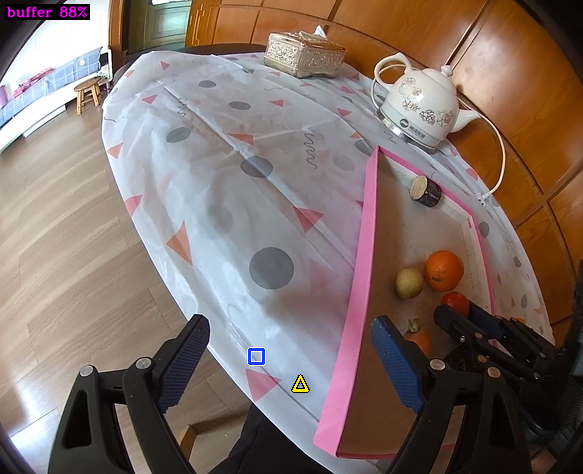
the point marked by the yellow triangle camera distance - 13.6 centimeters.
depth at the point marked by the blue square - 14.3 centimeters.
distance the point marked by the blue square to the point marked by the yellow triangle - 3.6 centimeters.
